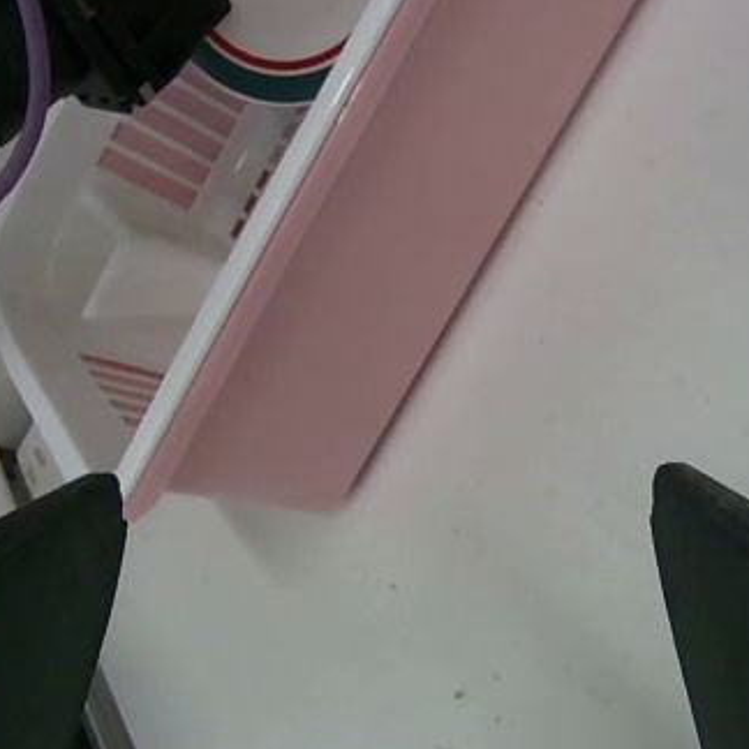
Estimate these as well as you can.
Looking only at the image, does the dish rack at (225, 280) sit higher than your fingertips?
yes
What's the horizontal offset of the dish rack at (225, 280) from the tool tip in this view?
left: 3.0 inches
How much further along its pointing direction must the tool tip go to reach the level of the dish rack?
7.7 inches
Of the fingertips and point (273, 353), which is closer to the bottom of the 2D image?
the fingertips
